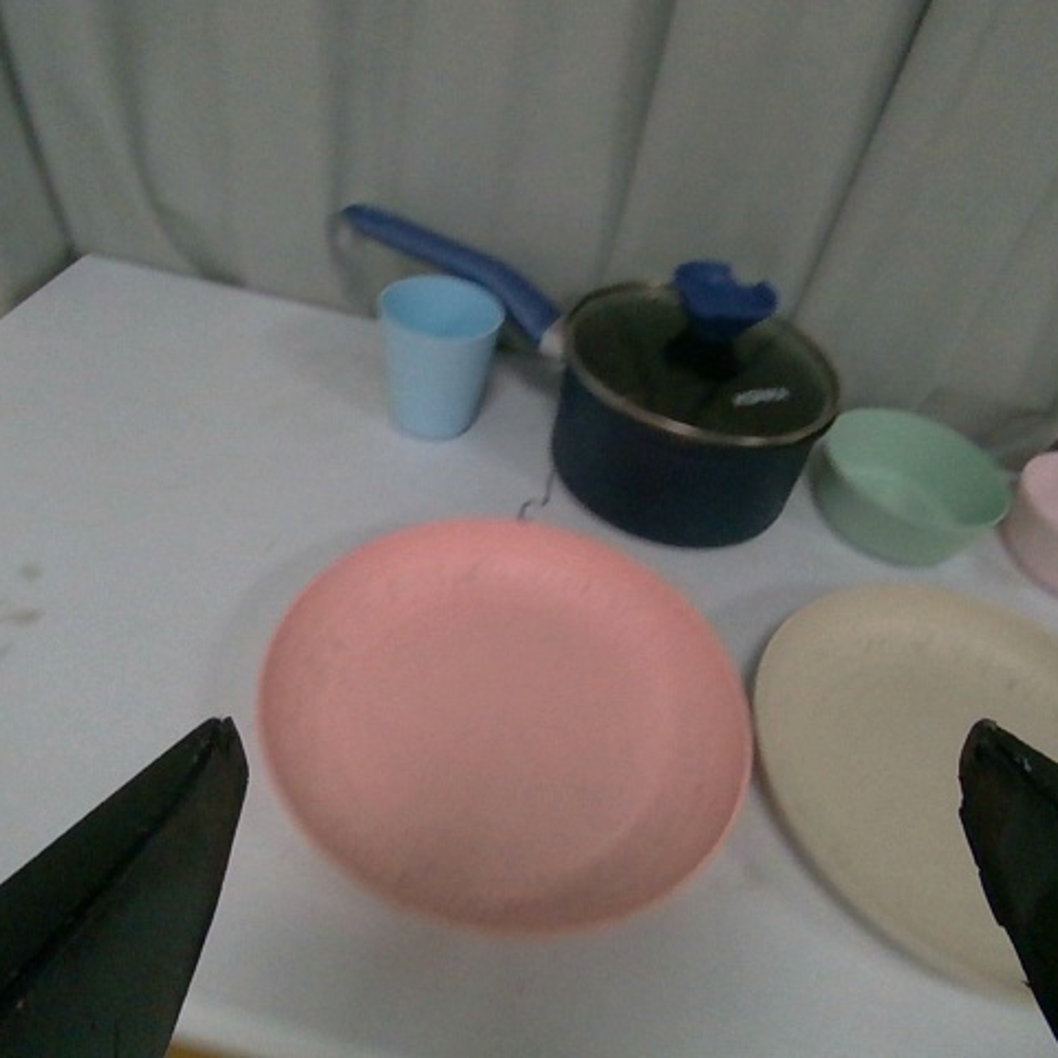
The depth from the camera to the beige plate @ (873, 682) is four hundred seventy millimetres.
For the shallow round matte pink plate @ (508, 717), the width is two hundred twenty-one millimetres.
